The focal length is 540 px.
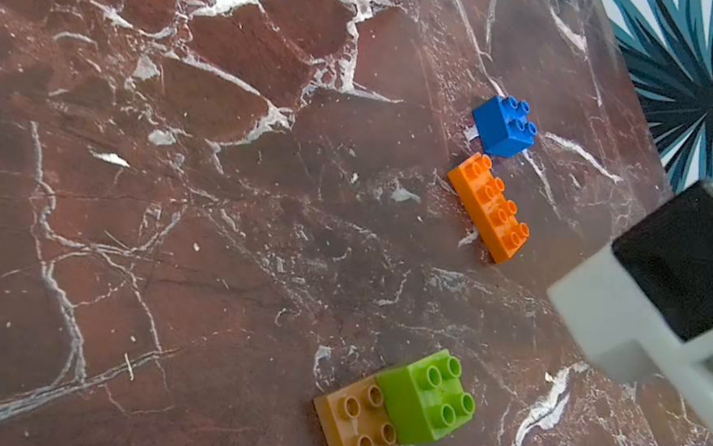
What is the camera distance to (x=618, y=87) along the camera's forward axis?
0.702 metres

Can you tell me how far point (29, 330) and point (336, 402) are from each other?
12.9cm

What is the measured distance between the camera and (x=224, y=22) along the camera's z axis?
0.286 metres

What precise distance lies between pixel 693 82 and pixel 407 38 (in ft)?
1.563

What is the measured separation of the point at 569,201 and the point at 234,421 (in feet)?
1.230

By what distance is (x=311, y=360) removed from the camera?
0.243 m

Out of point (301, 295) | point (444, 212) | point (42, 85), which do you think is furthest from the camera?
point (444, 212)

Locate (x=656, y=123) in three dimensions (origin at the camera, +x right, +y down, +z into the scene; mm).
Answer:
(333, -99, 776)

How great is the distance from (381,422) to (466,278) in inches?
5.25

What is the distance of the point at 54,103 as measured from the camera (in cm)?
19.7

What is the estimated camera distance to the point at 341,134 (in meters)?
0.320

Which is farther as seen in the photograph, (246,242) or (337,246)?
(337,246)

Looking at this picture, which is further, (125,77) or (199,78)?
(199,78)

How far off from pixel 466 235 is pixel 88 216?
0.817 feet

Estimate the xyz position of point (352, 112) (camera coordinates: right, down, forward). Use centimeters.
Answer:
(-0.6, -5.8, 33.6)

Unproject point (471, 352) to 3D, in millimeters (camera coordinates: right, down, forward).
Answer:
(62, 71, 333)

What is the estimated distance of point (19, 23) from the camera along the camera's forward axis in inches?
7.83

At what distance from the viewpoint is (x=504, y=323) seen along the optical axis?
36.9 centimetres

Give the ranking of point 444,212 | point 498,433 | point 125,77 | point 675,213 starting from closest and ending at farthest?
point 675,213
point 125,77
point 498,433
point 444,212

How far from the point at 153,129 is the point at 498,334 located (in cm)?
23.9

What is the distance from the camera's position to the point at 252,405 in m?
0.211

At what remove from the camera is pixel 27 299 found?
0.161 metres

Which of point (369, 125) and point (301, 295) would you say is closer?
point (301, 295)
